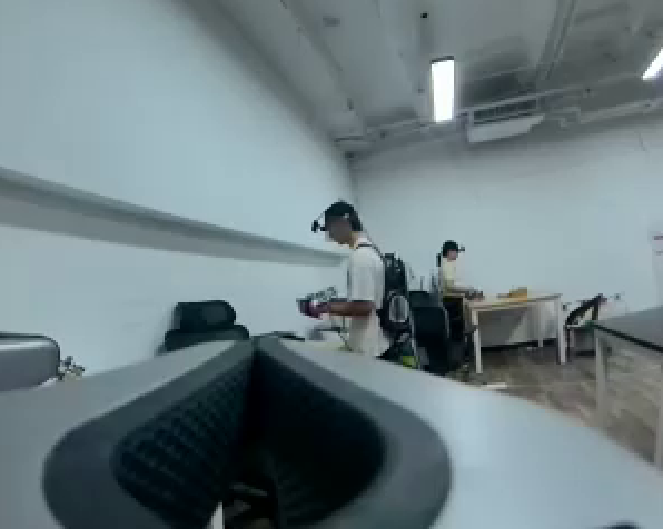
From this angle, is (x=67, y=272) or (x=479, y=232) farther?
(x=479, y=232)

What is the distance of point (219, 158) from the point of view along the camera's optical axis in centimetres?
183.2

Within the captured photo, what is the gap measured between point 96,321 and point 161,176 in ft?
2.29

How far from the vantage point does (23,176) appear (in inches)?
30.47

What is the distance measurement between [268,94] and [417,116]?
2.61 meters

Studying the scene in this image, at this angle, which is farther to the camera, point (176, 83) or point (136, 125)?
point (176, 83)

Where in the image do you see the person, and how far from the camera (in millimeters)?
(359, 274), 1906 millimeters

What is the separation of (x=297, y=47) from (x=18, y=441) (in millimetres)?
3243

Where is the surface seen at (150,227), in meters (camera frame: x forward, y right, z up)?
(1.474, -0.869, 0.148)

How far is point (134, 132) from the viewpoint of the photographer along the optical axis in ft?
3.92

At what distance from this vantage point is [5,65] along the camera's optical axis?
2.014 ft

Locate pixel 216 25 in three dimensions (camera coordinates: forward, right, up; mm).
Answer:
(1861, -755, 1660)

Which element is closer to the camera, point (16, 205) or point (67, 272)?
point (16, 205)

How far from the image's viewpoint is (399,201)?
16.516ft

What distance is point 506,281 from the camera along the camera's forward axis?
4493 mm

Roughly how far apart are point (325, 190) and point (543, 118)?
315.0 cm

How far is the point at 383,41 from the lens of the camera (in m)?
2.85

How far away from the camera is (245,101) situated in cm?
219.1
